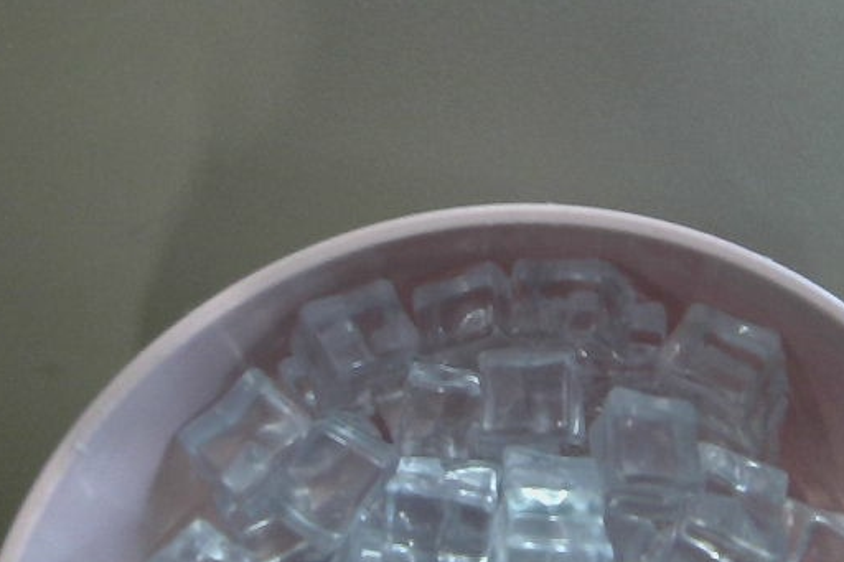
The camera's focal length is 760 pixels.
### Estimate how far from the lens the ice @ x=722, y=361 is. Report lengths in cm. Number only.
17.6

### Give me the width of the ice @ x=722, y=361, please. Report lengths in cm. Number only.
3.0

